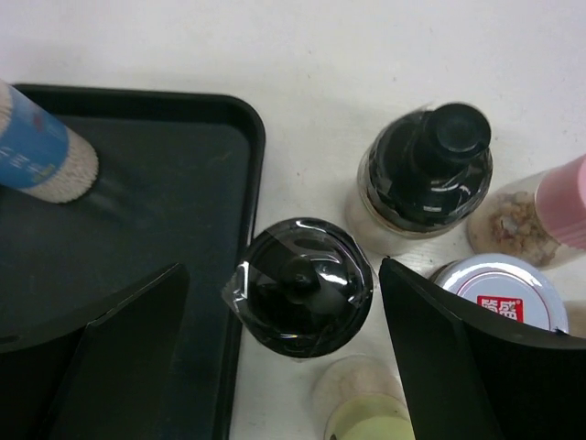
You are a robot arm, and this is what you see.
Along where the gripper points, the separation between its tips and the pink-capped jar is 47 mm.
